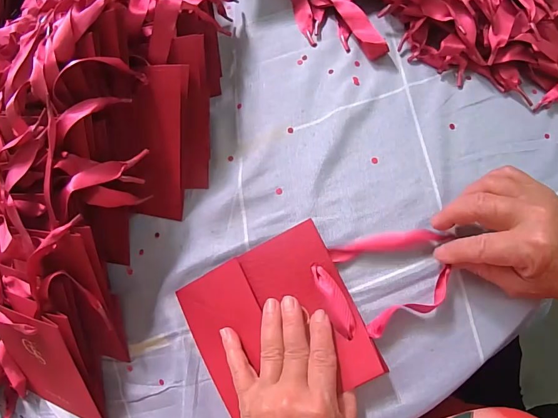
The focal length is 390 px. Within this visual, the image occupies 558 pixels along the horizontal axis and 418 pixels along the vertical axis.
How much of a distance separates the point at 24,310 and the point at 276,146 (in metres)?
0.268

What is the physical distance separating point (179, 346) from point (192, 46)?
0.255 m

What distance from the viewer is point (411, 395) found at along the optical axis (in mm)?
260

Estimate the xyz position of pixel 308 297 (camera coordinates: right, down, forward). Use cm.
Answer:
(2.2, 6.9, 29.6)

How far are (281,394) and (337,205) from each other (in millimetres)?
156

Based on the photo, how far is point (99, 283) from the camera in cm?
28.9

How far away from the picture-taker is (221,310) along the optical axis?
0.311 m

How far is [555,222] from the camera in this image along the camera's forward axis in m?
0.203

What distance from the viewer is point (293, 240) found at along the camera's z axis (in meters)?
0.311

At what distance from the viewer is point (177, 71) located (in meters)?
0.300

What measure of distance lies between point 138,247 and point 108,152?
0.096 meters

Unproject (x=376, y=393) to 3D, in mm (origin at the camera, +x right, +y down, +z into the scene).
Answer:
(73, 145, 271)

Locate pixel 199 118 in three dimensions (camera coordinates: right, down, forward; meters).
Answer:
(-0.072, -0.080, 0.328)

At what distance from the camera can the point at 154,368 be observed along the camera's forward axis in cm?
31.9

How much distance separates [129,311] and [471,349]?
0.302 metres

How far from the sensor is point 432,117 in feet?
1.035

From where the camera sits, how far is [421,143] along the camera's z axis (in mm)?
312
